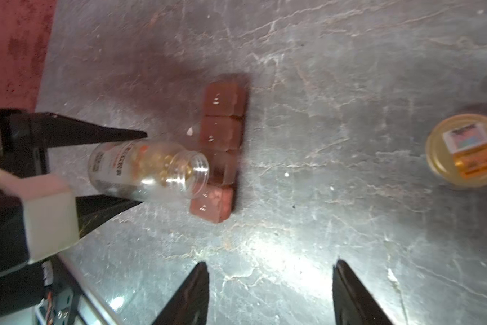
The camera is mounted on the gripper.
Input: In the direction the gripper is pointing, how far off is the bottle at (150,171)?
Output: 3.8 inches
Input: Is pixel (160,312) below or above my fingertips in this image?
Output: Below
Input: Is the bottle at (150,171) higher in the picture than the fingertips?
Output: Yes
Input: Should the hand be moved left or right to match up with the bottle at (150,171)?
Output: Left
